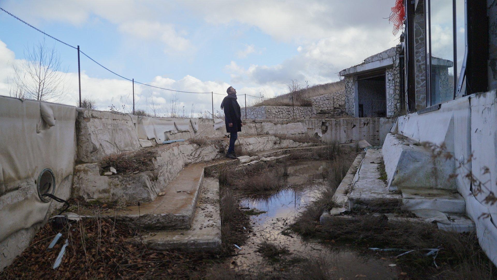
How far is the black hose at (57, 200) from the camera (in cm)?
290.0
